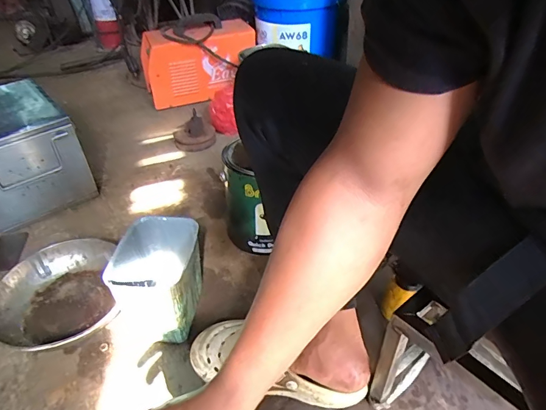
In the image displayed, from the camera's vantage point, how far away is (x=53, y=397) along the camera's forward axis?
605mm

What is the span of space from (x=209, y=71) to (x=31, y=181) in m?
0.776

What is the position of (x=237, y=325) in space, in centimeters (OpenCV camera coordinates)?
(-5.9, 20.0, 63.9)

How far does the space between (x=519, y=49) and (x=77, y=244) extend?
85.6 centimetres

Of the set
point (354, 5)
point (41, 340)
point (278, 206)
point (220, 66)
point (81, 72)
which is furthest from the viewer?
point (81, 72)

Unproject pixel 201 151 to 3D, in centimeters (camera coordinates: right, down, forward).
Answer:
(-23.1, -17.2, 123.1)

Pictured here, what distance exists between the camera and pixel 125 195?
3.523 feet

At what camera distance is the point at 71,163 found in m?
0.982

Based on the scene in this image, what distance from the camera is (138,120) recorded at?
1494 millimetres

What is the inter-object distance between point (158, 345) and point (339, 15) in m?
1.148

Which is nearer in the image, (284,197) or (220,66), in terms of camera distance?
(284,197)

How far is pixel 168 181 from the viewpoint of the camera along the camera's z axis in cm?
108.9

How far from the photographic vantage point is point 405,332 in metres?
0.430

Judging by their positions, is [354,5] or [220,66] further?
[220,66]

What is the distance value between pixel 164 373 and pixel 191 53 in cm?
113.8

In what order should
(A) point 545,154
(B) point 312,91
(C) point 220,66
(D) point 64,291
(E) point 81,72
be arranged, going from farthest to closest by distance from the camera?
(E) point 81,72, (C) point 220,66, (D) point 64,291, (B) point 312,91, (A) point 545,154

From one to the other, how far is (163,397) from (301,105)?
19.21 inches

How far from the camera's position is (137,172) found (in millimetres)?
1168

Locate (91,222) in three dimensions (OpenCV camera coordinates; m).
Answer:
(-0.467, 0.046, 0.969)

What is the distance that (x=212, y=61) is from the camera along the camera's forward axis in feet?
4.682

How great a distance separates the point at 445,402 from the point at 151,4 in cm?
169.9

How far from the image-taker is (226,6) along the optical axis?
147.5 cm

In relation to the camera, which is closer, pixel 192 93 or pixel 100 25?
pixel 192 93
